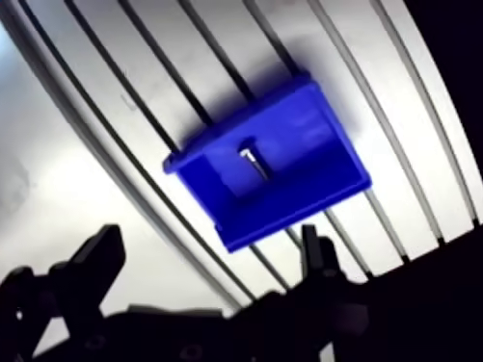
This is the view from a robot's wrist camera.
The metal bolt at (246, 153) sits 36 centimetres from the camera.
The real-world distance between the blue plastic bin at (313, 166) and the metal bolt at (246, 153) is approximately 7 centimetres.
